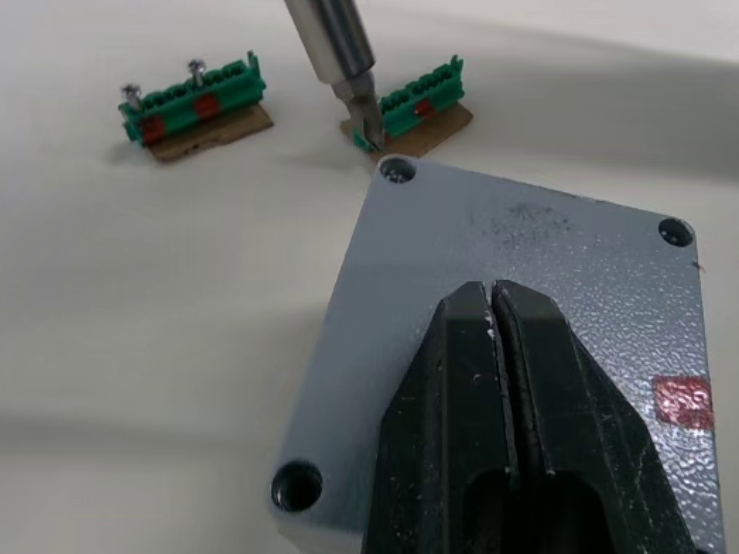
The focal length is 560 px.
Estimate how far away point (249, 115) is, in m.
0.202
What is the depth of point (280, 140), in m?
0.205
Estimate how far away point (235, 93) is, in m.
0.192
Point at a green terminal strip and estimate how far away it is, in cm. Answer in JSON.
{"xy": [173, 109], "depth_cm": 18.0}
